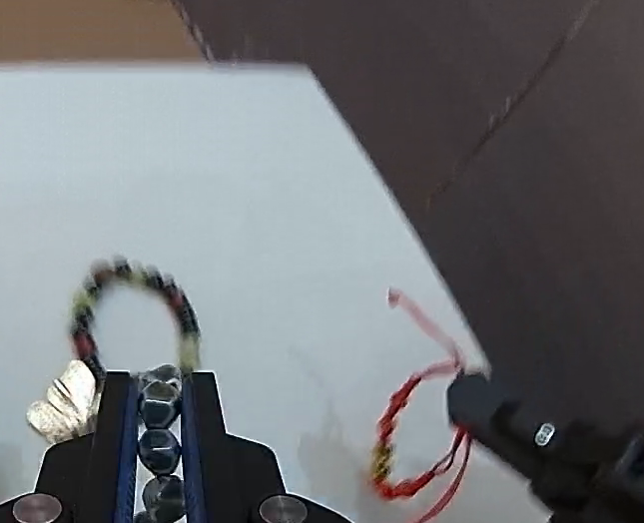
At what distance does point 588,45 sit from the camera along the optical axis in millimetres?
588

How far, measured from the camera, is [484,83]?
0.697 metres

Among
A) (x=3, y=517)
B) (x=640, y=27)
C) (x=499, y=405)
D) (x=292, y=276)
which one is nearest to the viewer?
(x=3, y=517)

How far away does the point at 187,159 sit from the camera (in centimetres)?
31.2

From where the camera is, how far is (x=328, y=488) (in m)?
0.245

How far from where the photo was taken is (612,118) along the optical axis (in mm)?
586

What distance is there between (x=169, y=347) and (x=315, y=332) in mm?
73

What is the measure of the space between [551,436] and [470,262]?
23.05 inches

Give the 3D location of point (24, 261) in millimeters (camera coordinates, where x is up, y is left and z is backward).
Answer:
(-1, 121, -232)

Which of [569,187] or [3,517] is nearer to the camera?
[3,517]

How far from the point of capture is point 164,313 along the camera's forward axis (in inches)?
10.03

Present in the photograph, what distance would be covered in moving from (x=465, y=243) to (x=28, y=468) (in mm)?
641

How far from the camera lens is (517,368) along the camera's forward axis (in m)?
0.717

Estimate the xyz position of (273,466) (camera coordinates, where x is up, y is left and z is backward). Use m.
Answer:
(-0.035, 0.007, -0.100)

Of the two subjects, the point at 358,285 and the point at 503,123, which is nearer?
the point at 358,285

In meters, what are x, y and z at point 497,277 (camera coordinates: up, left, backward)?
(-0.021, -0.215, -0.727)

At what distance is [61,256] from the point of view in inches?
9.57

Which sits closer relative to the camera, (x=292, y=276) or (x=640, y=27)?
(x=292, y=276)

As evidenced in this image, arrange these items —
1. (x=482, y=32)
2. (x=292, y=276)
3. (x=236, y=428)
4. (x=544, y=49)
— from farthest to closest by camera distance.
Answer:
1. (x=482, y=32)
2. (x=544, y=49)
3. (x=292, y=276)
4. (x=236, y=428)

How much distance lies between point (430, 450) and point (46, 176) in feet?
0.733

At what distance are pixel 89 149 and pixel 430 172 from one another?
1.847 feet

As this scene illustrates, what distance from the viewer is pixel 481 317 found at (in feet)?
2.458

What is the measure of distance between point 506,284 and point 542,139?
0.571 feet
